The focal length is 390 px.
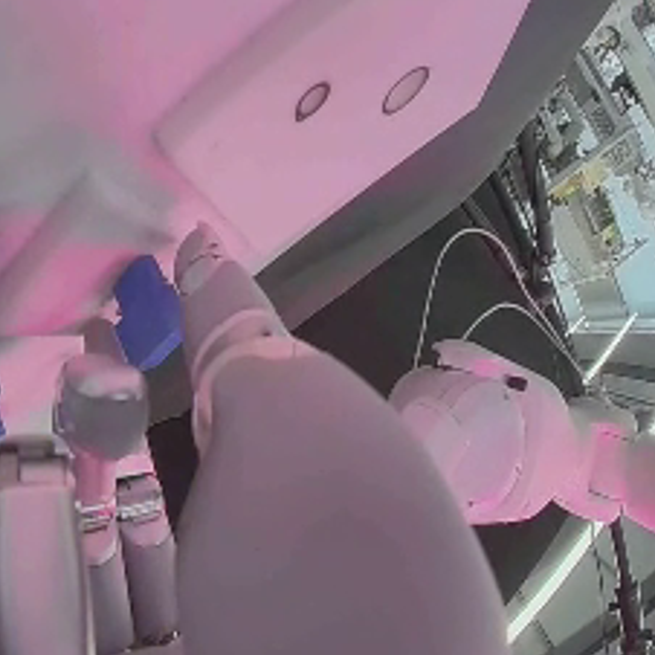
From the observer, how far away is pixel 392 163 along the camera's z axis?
0.232 m

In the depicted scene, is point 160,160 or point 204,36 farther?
point 160,160

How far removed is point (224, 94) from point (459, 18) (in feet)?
0.321

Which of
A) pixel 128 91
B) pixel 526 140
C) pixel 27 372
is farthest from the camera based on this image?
pixel 526 140

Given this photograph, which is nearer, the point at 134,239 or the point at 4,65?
the point at 4,65

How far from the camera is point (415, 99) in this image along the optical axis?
0.553ft

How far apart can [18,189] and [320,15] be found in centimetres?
8.0

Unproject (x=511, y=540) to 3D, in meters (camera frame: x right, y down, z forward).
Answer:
(0.685, 0.557, 1.267)

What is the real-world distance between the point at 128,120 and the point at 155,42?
0.018 metres

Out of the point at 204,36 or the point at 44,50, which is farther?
the point at 204,36

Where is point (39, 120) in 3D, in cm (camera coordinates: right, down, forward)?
(-5.4, -3.6, 6.0)

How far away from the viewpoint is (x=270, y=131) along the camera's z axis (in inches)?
4.58

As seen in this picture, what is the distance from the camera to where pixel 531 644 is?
272.7 cm

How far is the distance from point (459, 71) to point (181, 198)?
0.139 meters

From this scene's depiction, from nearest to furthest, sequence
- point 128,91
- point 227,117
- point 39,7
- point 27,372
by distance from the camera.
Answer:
point 39,7 → point 128,91 → point 227,117 → point 27,372

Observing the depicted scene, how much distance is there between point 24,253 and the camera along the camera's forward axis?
82 millimetres

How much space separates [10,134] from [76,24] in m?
0.023

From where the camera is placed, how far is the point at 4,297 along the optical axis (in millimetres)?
84

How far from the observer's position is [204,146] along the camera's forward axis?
9.9 cm

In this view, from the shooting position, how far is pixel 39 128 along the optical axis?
0.062 m

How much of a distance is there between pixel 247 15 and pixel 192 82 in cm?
1.8

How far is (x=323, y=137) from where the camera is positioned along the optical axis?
143 mm

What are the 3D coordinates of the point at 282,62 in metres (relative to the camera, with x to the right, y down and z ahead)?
(-0.008, -0.054, 0.094)
